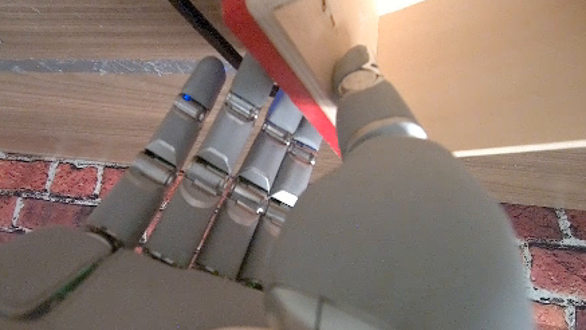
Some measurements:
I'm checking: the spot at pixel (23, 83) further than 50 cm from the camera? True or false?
False.
